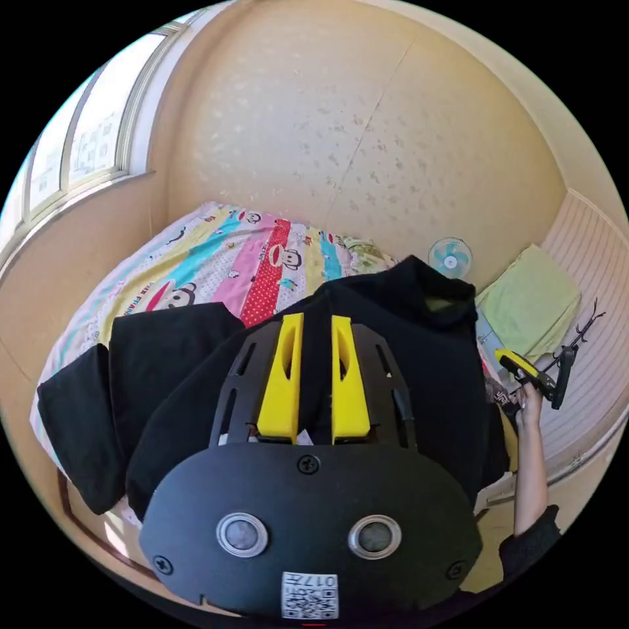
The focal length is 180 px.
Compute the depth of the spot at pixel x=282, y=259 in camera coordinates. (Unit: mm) ~1126 millimetres.
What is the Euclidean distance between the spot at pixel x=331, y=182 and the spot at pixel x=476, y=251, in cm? ~198.1 centimetres.
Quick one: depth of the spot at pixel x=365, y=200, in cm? ~152.3 centimetres.
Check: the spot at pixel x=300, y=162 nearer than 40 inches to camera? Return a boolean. False
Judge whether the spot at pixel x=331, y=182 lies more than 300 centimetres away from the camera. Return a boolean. False
